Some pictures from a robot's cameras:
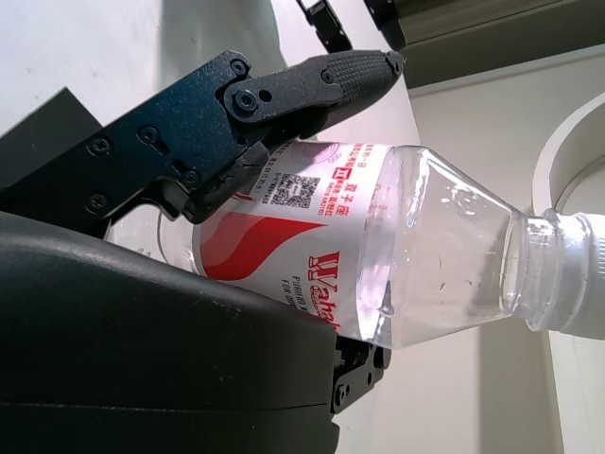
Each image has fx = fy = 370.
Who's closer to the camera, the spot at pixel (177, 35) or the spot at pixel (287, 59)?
Of the spot at pixel (287, 59) and the spot at pixel (177, 35), the one nearer the lens is the spot at pixel (177, 35).

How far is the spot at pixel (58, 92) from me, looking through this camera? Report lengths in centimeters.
From the lens, the spot at pixel (58, 92) is about 19.5 cm away.

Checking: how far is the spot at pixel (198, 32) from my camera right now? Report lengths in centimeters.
The spot at pixel (198, 32) is at a depth of 29.6 cm.

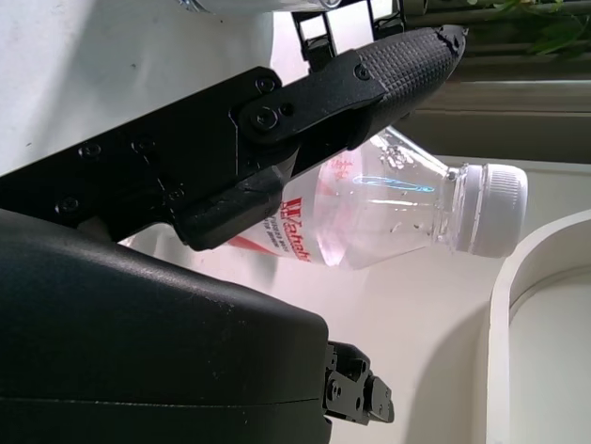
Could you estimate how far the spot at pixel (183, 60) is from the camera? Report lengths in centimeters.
The spot at pixel (183, 60) appears at a camera distance of 21.5 cm.

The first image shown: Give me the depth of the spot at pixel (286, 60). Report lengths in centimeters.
Measured from the camera, the spot at pixel (286, 60) is 41.5 cm away.

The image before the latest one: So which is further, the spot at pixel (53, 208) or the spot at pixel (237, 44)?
Measured from the camera, the farther of the spot at pixel (53, 208) and the spot at pixel (237, 44) is the spot at pixel (237, 44).

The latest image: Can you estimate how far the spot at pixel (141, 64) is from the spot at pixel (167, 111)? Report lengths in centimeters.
The distance of the spot at pixel (167, 111) from the spot at pixel (141, 64) is about 13.5 cm.

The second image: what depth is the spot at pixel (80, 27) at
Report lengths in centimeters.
The camera sees the spot at pixel (80, 27) at a depth of 15.8 cm.

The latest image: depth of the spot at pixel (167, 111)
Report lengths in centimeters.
The camera is separated from the spot at pixel (167, 111) by 7.8 cm.

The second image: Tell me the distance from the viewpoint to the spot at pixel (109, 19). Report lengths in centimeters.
In camera coordinates, the spot at pixel (109, 19) has a depth of 16.9 cm.

